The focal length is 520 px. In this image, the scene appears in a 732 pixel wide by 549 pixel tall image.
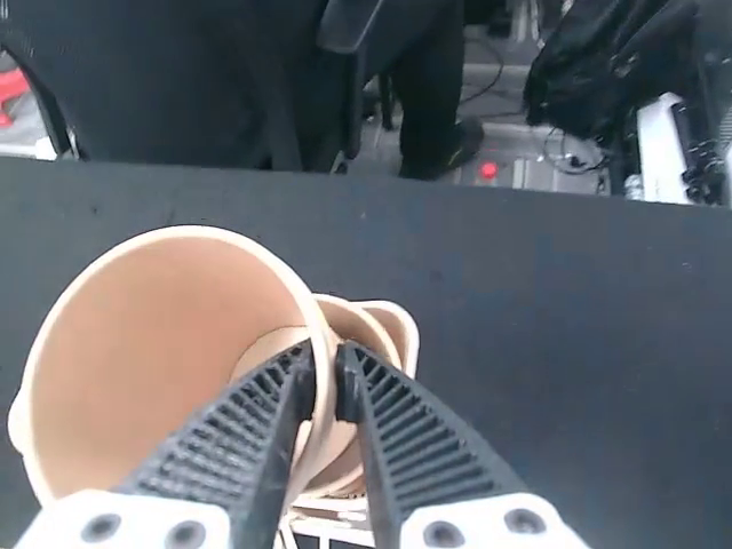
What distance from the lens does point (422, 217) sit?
38.7cm

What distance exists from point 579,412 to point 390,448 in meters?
0.258

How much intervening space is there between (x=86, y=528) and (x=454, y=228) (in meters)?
0.331

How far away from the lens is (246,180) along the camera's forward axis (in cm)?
42.6

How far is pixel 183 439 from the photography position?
3.63 inches

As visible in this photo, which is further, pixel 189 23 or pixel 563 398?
pixel 189 23

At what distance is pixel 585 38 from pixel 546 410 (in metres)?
0.731

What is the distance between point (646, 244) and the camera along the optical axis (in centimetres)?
35.3

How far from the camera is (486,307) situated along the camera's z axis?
350 mm

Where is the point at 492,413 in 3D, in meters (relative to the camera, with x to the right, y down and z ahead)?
(0.082, 0.090, 0.320)

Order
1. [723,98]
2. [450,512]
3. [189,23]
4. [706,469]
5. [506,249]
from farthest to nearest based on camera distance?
[723,98] > [189,23] > [506,249] > [706,469] > [450,512]

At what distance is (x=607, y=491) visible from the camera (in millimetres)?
295

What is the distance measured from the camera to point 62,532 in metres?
0.073

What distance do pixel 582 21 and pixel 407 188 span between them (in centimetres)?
64.6

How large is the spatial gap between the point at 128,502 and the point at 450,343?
282 mm

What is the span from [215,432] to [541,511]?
5.6 centimetres

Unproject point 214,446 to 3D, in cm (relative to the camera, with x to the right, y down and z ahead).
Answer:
(-2.6, 3.2, 9.2)

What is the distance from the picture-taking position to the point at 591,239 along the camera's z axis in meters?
0.360

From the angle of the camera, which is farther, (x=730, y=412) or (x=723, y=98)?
(x=723, y=98)

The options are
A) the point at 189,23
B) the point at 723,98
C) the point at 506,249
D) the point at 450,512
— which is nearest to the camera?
the point at 450,512

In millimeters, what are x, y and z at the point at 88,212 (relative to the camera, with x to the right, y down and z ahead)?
(-224, -46, 432)

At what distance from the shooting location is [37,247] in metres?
0.423

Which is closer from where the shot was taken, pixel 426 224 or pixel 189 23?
pixel 426 224
